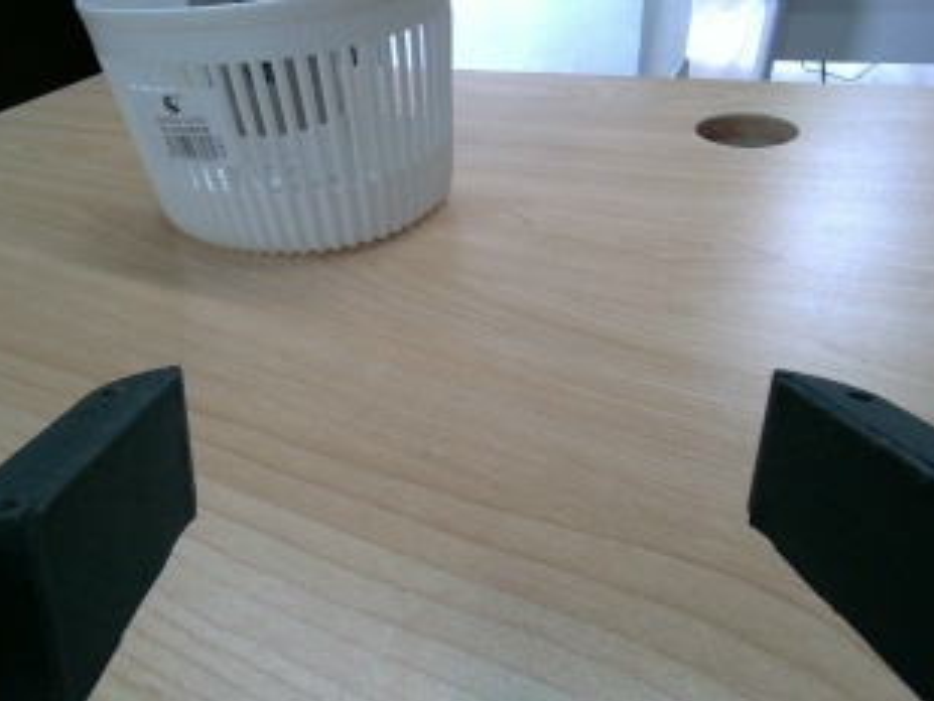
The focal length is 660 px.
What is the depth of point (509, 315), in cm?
23.8
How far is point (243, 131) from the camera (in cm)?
24.8
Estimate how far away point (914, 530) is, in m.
0.070
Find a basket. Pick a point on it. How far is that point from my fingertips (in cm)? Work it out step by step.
Where the fingertips would meet: pixel (464, 400), depth ≈ 11.2 cm
Basket: pixel (288, 95), depth ≈ 23.9 cm
Ahead = object depth - fingertip depth = 23.9 - 11.2 = 12.7 cm
Right of the fingertips ≈ -5.4 cm
Down from the fingertips ≈ -10.4 cm
Total distance = sqrt(ahead^2 + right^2 + down^2) = sqrt(12.7^2 + (-5.4)^2 + (-10.4)^2) = 17.3 cm
